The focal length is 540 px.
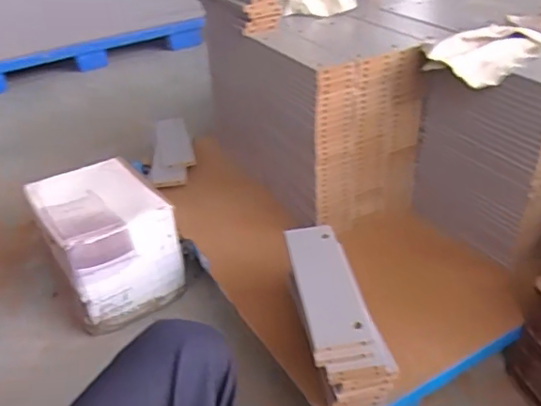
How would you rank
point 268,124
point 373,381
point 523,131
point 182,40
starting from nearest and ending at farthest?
point 373,381
point 523,131
point 268,124
point 182,40

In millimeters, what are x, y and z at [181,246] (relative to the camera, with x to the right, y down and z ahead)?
(-191, 94, 1168)

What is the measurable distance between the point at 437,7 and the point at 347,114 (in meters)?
0.50

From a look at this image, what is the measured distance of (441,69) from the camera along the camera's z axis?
3.062 feet

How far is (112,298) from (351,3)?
0.78 meters

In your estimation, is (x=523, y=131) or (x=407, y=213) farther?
(x=407, y=213)

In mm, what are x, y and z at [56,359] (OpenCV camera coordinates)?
(-428, 313, 1092)

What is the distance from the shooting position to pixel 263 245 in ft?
3.57

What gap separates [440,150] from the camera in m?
1.07

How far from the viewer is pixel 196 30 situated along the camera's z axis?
2.47 metres

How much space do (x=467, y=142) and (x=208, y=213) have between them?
0.55 meters

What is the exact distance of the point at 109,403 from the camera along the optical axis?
1.594 feet

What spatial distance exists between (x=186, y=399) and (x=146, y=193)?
0.69m

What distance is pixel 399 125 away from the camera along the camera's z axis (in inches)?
41.66

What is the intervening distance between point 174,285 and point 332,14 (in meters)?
0.68

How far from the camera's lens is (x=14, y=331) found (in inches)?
44.38

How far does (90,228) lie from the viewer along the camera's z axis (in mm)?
1039

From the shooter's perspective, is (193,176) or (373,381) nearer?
(373,381)

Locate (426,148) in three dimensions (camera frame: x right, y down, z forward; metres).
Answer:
(0.314, -0.110, 1.089)

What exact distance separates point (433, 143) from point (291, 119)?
0.28 m

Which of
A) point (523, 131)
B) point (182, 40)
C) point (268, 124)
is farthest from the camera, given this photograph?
point (182, 40)

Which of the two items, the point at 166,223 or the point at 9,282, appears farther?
the point at 9,282

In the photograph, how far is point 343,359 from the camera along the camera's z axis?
73.3cm
